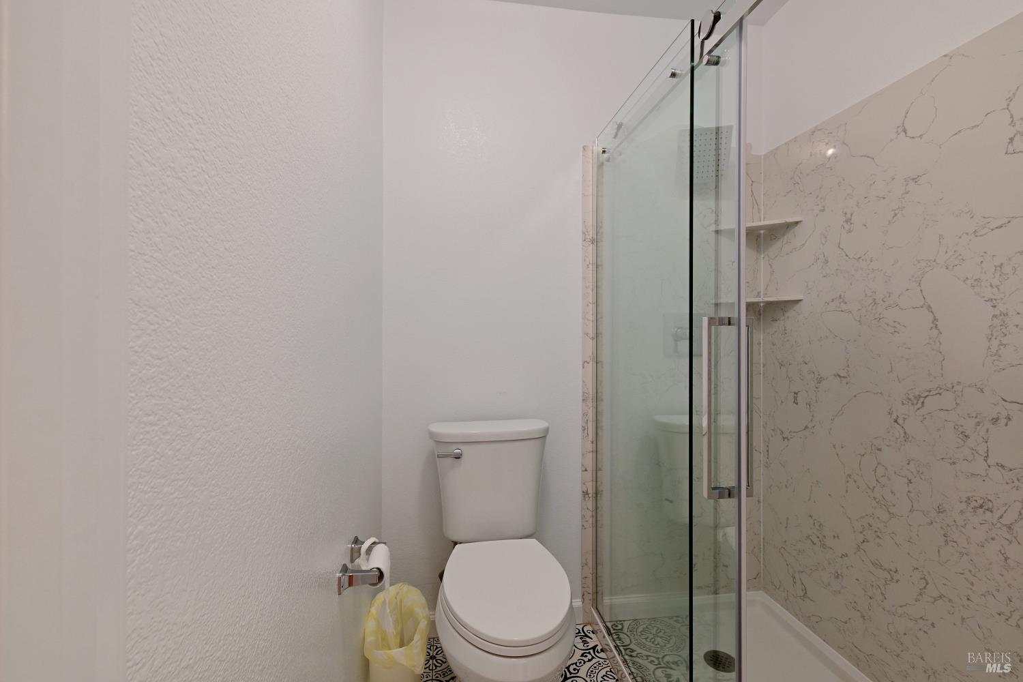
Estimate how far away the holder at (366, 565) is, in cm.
102.0
